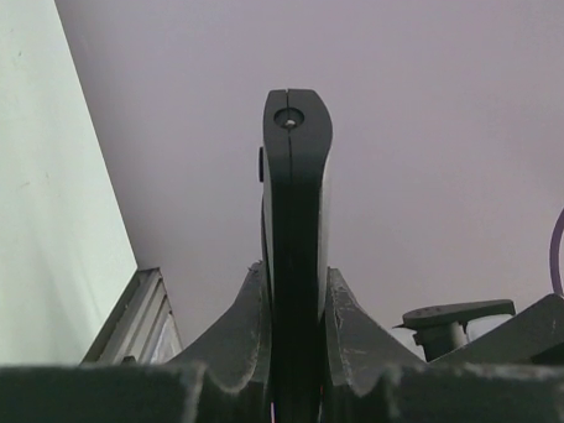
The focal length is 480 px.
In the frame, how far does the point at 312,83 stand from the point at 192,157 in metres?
0.207

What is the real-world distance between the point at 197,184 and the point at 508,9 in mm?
524

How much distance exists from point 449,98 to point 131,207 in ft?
1.657

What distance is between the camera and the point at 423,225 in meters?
0.771

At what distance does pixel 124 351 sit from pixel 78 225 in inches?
6.34

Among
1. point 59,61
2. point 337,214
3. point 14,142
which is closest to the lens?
point 14,142

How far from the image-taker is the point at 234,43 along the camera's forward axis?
67.4 centimetres

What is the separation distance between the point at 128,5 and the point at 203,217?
31.5 cm

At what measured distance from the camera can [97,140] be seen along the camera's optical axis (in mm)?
645

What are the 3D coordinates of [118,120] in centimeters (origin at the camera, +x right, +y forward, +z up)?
(-23.3, 69.7, 13.0)

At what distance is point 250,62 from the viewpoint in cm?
68.3

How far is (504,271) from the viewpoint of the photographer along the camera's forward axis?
2.654 feet

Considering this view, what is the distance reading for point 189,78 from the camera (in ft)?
2.250

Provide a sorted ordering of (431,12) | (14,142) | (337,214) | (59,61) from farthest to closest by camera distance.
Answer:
(337,214), (431,12), (59,61), (14,142)

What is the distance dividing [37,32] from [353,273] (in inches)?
21.61

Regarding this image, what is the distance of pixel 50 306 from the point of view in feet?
1.472

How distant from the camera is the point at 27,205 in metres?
0.444

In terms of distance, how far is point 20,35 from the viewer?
0.490 meters

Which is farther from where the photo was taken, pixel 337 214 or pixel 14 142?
pixel 337 214

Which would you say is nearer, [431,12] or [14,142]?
[14,142]

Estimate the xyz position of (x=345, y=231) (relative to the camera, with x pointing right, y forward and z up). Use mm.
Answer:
(102, 765, -32)

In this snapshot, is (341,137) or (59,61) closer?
(59,61)

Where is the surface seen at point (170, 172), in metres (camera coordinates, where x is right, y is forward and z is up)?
(-0.166, 0.727, 0.058)
